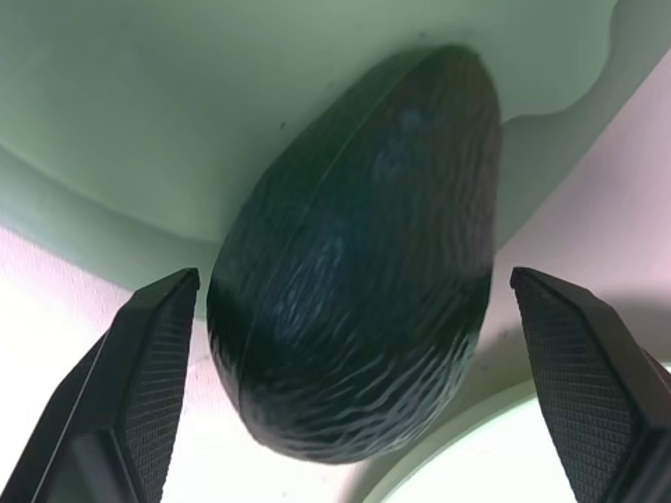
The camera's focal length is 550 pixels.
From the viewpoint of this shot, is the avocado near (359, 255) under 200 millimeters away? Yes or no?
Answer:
yes
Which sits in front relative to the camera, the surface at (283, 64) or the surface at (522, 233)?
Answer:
the surface at (283, 64)
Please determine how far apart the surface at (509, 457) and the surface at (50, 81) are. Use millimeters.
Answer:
173 millimeters
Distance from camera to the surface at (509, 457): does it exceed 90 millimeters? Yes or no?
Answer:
yes
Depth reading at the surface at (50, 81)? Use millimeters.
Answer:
127 millimeters
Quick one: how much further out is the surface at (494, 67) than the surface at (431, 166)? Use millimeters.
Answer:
34 millimeters
